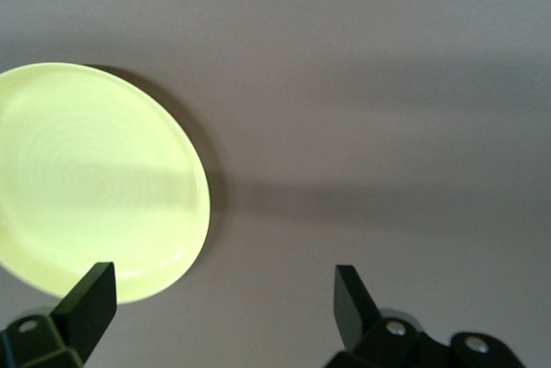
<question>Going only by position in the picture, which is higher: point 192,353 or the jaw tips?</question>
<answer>the jaw tips</answer>
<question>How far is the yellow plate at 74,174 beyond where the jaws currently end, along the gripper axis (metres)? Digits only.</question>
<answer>0.111</answer>
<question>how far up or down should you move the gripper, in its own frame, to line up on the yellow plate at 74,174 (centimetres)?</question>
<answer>up: 2.0</answer>
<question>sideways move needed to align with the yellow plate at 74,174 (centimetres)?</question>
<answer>left: 11.9</answer>
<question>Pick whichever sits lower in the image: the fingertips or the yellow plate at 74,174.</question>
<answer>the fingertips</answer>
